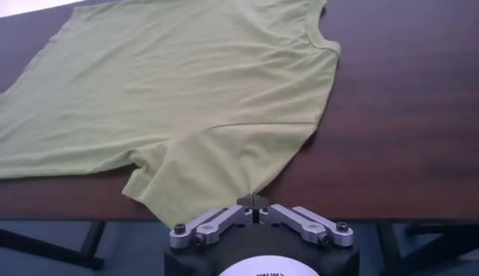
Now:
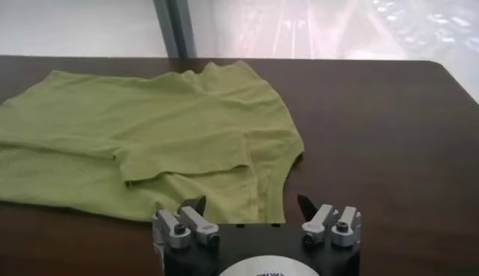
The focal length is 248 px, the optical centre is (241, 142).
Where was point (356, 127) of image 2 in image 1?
out of view
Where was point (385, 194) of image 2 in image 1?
[398, 37]
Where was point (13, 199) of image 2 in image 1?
[78, 113]
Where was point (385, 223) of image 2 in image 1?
[401, 56]
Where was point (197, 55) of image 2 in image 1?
out of view
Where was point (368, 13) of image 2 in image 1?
out of view
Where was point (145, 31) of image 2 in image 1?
out of view
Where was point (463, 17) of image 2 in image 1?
out of view
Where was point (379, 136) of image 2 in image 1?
out of view
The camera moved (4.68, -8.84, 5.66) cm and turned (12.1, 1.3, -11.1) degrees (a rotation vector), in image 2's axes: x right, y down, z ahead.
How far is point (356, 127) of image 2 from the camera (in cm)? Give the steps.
Match in image 1: out of view, so can't triangulate
Depth by eye: about 38.2 cm
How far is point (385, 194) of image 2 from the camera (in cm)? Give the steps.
Match in image 1: (398, 37)
Lens distortion: small
Corrected for the turn = (398, 37) rotated by (-12.1, -1.3, 11.1) degrees = (394, 124)
Parallax in y = 124 - 194 = -70 px
Pixels from centre = 124 - 142 = -18 px
Depth = (focal length * move down - pixels from centre * move ahead) / parallax = (248 * (-8.84) - (-18) * 5.66) / (-70) = (-2192.32 - (-101.88)) / (-70) = -2090.44 / (-70) = 29.9 cm
